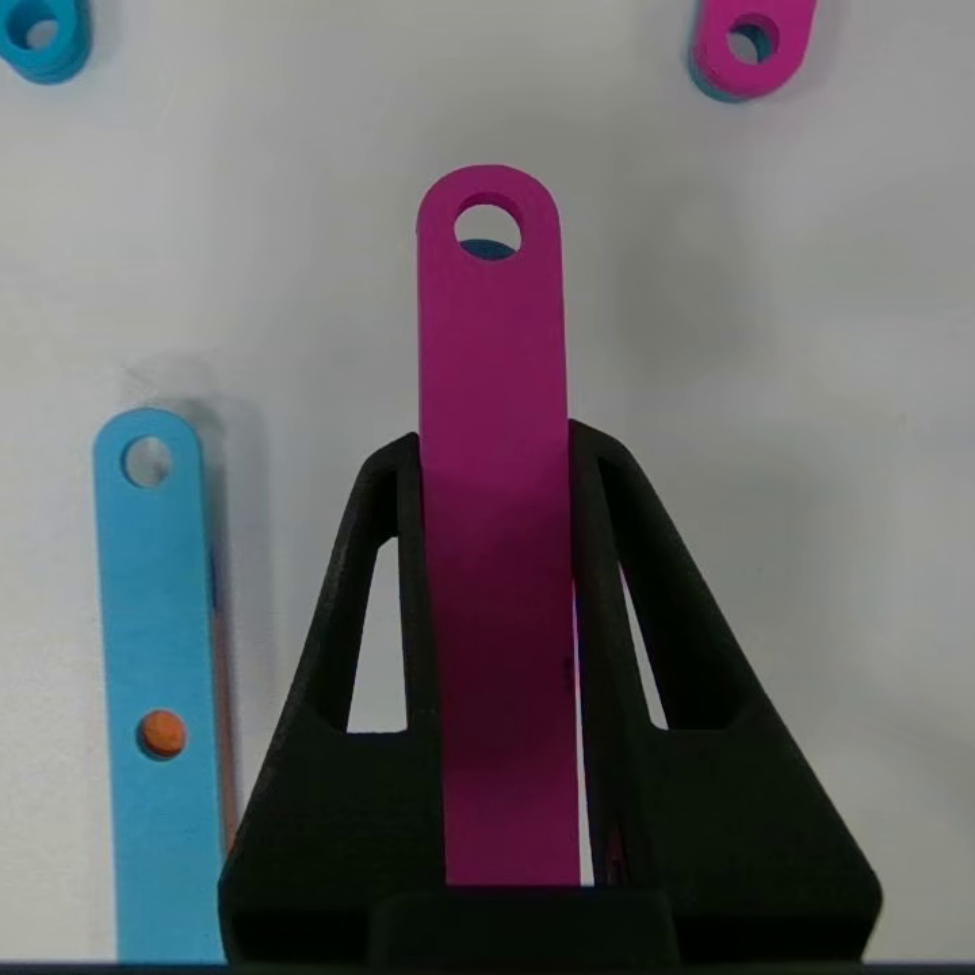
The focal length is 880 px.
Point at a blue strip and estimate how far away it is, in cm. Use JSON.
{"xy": [155, 559], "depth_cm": 16.0}
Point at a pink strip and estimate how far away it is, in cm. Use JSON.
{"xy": [492, 343], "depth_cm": 12.1}
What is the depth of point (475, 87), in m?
0.172
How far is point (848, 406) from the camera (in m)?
0.168
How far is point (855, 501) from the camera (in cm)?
16.7
